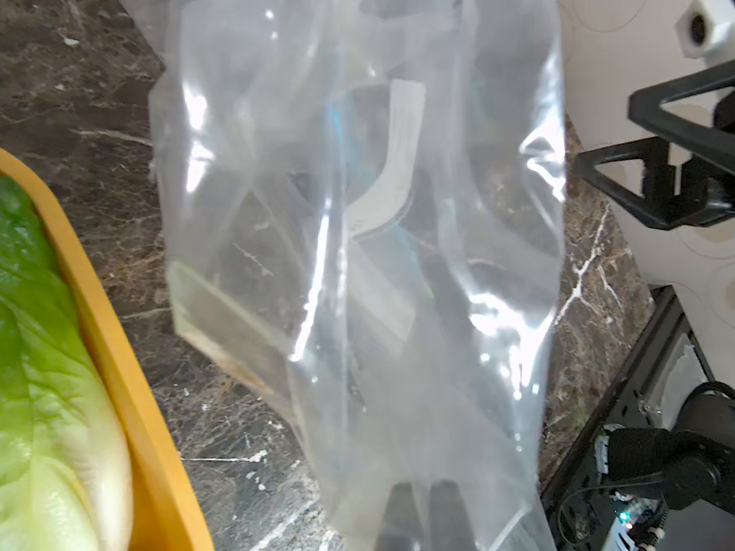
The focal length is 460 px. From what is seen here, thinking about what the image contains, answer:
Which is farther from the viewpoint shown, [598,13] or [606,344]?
[598,13]

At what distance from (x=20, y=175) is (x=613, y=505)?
54.5 centimetres

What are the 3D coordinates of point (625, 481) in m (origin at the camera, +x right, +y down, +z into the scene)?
(0.251, 0.186, 0.432)

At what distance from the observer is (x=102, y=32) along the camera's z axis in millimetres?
316

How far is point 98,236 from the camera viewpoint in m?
0.29

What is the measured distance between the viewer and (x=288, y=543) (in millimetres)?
312

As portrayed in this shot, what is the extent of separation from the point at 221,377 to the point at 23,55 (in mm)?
214

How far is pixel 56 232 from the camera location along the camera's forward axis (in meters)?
0.22

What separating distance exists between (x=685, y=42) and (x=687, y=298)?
487 mm

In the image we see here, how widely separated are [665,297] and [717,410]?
29.7 centimetres

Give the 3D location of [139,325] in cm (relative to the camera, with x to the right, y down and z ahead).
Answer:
(-13.2, 2.7, 29.4)

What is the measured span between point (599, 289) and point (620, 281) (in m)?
0.06

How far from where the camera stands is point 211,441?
30.1cm

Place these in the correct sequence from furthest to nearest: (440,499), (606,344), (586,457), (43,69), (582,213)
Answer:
(582,213)
(606,344)
(586,457)
(43,69)
(440,499)

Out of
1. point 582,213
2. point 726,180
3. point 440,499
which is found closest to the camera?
point 440,499

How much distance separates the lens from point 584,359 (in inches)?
20.18

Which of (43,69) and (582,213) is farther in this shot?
(582,213)

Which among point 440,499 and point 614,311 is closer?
point 440,499

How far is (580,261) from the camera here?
0.55 m

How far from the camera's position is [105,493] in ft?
0.71

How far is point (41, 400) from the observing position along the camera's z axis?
0.20 metres

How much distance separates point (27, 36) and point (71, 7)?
3.4 cm

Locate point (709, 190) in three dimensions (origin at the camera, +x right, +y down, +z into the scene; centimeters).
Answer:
(22.5, -5.2, 27.5)
